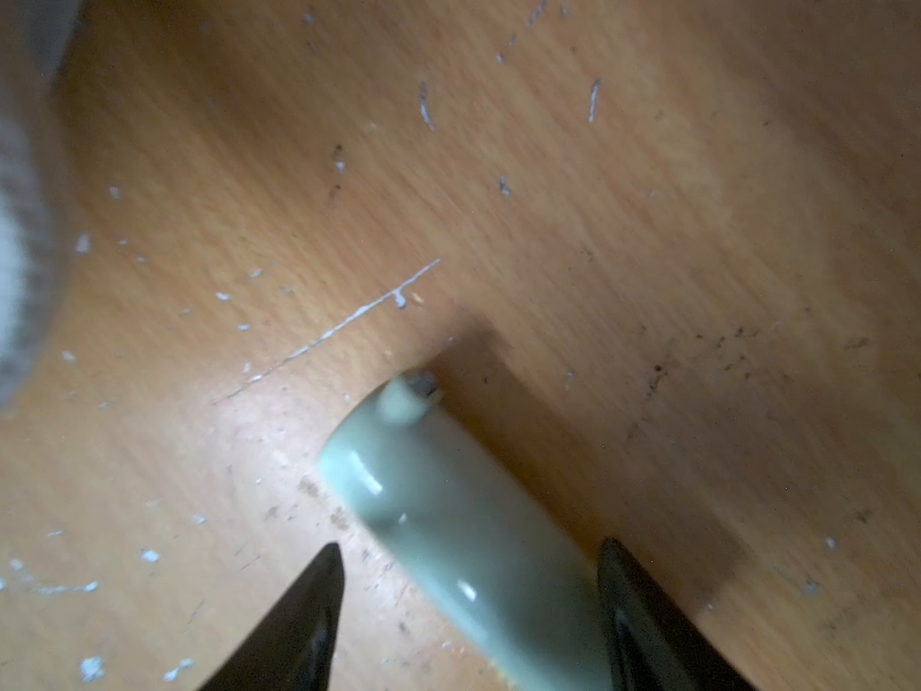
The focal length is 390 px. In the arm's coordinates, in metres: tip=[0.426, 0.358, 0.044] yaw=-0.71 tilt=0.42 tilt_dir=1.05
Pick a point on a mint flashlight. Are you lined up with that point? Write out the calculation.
Mint flashlight: pixel (440, 508)
Going straight down, the gripper lands at: (464, 505)
Offset right in the image ≈ -0.004 m
Offset up in the image ≈ 0.014 m
Image right, in the arm's axes = (cos(yaw), sin(yaw)) = (cos(-0.71), sin(-0.71)) = (0.758, -0.652)
Image up, in the arm's axes = (-sin(yaw), cos(yaw)) = (0.652, 0.758)
Move = offset right × image right + offset up × image up = -0.004 × (0.758, -0.652) + 0.014 × (0.652, 0.758) = (0.006, 0.013) m
New position = tip + move = (0.426, 0.358) + (0.006, 0.013) = (0.432, 0.371) m
Distance to move = √(0.006² + 0.013²) = 0.014 m
Lined up (within 0.02 m)? 0.014 < 0.02, so yes
